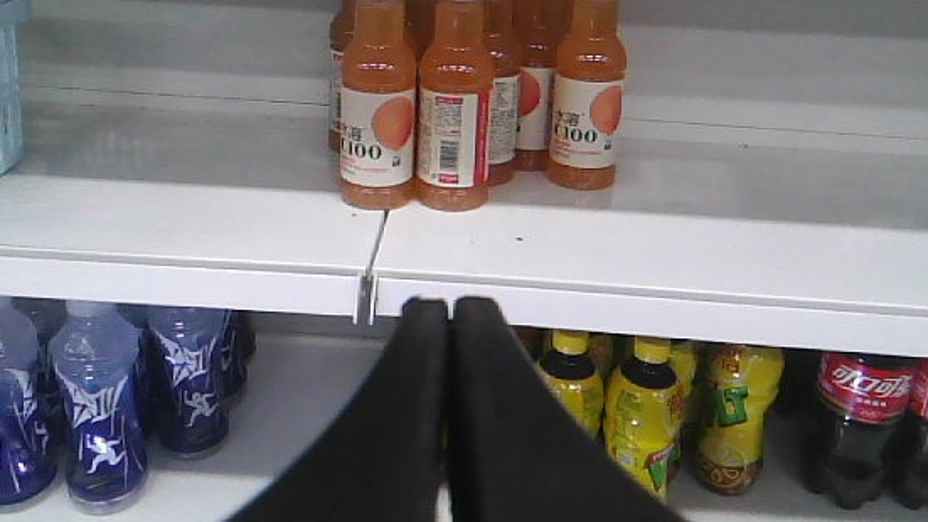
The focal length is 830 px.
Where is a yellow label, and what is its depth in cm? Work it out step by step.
Pixel: (642, 421)
Edges: (603, 428), (676, 442)
Span in pixels = sqrt((676 - 603)^2 + (442 - 428)^2) = 74 px
Physical span: about 6.2 cm
Distance from the camera = focal length * physical span / span in pixels = 830 * 6.2 / 74 = 69.5 cm
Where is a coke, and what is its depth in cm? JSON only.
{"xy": [863, 388], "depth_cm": 76.2}
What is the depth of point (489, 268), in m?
0.623
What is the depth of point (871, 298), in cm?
60.6
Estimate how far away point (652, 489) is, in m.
0.731
